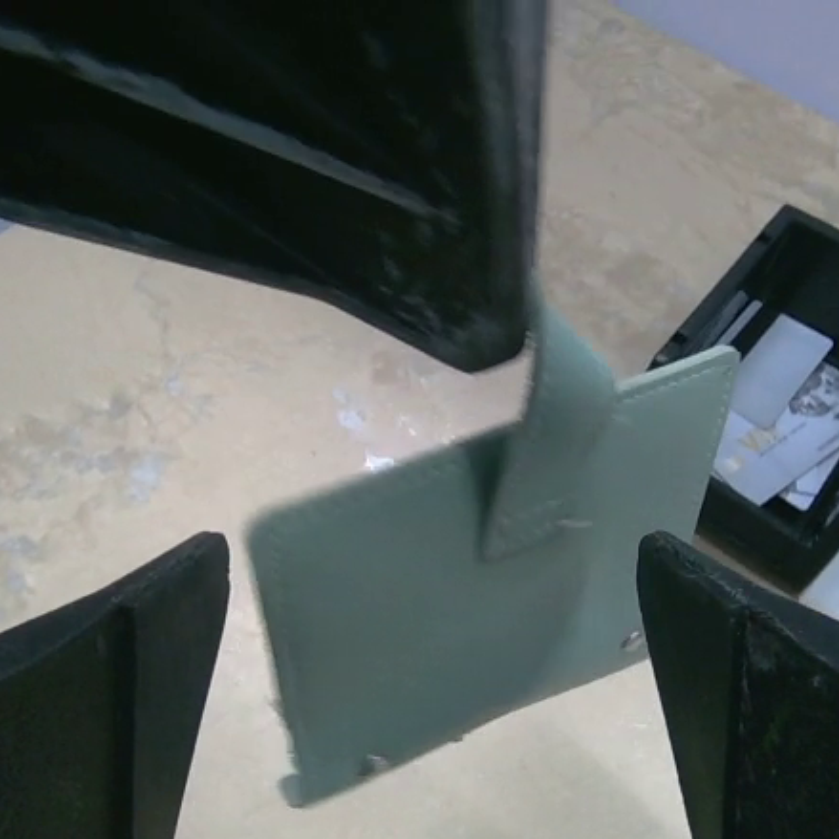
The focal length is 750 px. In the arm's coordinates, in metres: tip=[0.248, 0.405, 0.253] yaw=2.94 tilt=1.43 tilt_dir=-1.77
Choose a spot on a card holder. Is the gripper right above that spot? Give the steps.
Card holder: at (448, 591)
Where the gripper would land: (431, 548)
Error right in the image ≈ 0.004 m
Error up in the image ≈ -0.010 m
Image right, in the arm's axes = (cos(yaw), sin(yaw)) = (cos(2.94), sin(2.94)) = (-0.980, 0.200)
Image up, in the arm's axes = (-sin(yaw), cos(yaw)) = (-0.200, -0.980)
Move = error right × image right + error up × image up = 0.004 × (-0.980, 0.200) + (-0.010) × (-0.200, -0.980) = (-0.002, 0.011) m
New position = tip + move = (0.248, 0.405) + (-0.002, 0.011) = (0.246, 0.416) m
Length of the move = √((-0.002)² + 0.011²) = 0.011 m
Lined up (within 0.02 m)? 0.011 < 0.02, so yes
